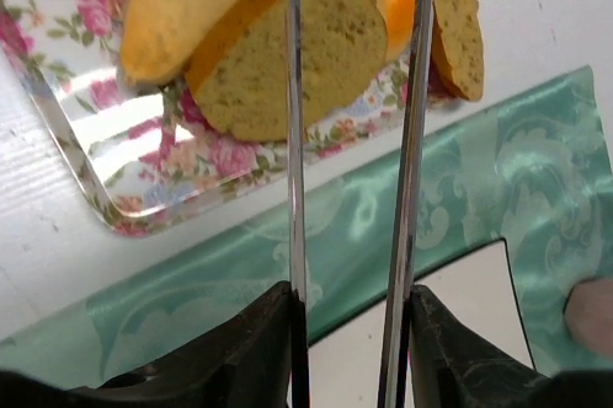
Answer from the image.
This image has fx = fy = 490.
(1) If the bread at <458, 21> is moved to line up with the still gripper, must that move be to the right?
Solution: no
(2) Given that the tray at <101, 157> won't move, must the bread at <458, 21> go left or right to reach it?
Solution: left
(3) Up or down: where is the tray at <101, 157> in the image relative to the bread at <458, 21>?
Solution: down
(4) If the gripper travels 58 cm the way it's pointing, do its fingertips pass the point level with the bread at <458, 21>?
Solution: yes
